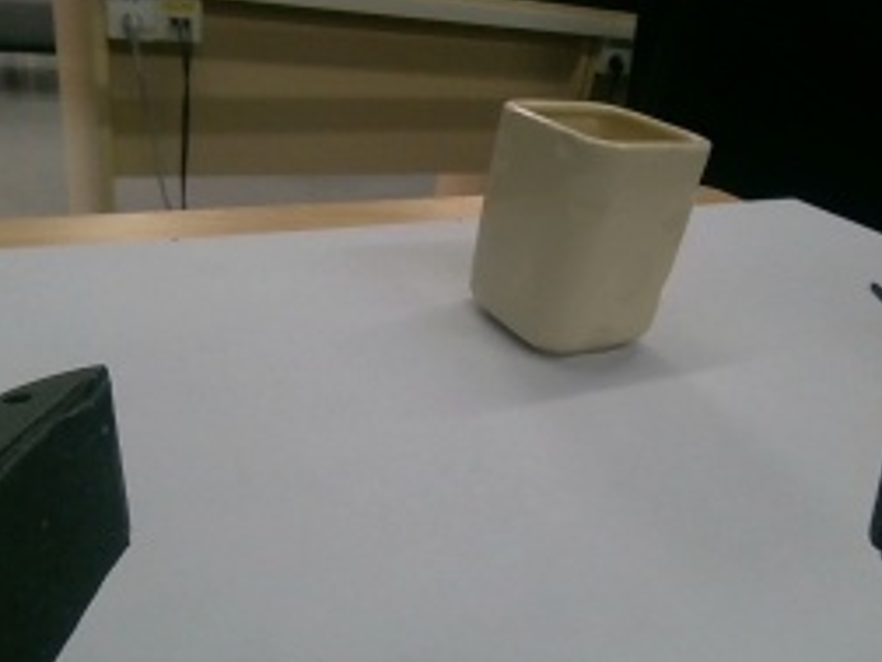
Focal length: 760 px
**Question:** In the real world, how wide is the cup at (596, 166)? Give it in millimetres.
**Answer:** I'd put it at 96 millimetres.

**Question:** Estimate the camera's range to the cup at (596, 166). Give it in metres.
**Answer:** About 0.33 metres from the camera.

